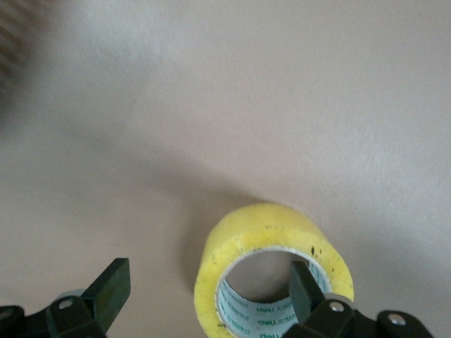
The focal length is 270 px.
Move the jaws to point at the tape located at (x=254, y=229): how far each way? Reply in plain English.
=> In the plane normal to the approach direction, the tool must move to align with the tape located at (x=254, y=229) by 1.1 in to the right and 1.0 in up.
How far ahead of the fingertips, along the approach axis, is the tape located at (x=254, y=229)? Reply in plain English.
=> The axial distance from the jaws to the tape located at (x=254, y=229) is 0.4 in.
